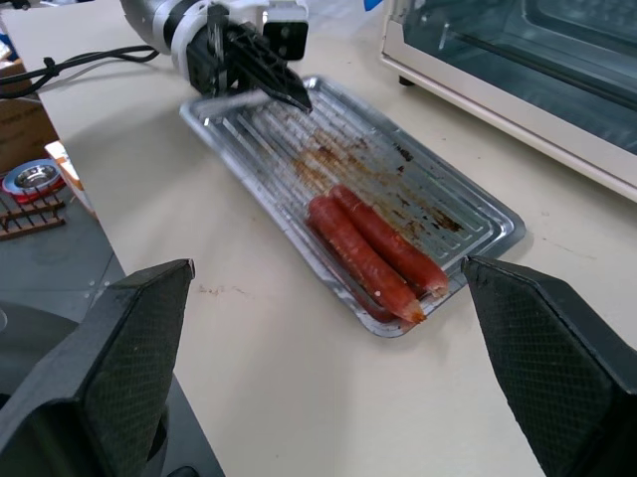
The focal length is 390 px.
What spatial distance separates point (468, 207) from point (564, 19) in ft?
0.908

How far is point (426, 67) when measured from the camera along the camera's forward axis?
1.175ft

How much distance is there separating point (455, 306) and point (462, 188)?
10.1 centimetres

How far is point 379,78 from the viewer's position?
432 millimetres

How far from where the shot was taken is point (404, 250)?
23.3 cm

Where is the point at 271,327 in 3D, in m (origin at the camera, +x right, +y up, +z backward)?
(-0.025, -0.054, -0.236)

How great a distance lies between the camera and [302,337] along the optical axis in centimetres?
23.0

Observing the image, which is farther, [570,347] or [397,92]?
[397,92]

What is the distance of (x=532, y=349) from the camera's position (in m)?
0.073

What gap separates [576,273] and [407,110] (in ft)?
0.715

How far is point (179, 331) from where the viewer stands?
96mm

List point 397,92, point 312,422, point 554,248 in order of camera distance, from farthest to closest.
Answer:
1. point 397,92
2. point 554,248
3. point 312,422

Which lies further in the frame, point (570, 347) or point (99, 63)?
point (99, 63)

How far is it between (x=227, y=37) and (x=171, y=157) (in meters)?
0.108

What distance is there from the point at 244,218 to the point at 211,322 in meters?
0.087

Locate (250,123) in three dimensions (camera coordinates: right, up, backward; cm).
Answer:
(-5.3, 9.7, -33.1)

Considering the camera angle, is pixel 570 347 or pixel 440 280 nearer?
pixel 570 347

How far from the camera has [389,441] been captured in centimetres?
18.9

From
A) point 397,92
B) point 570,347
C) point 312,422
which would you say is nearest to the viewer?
point 570,347

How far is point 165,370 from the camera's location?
8.2cm

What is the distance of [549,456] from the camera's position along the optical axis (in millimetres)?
68

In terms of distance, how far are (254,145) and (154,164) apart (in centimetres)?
8.6

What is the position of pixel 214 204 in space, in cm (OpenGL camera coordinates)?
(-7.6, 2.6, -30.1)
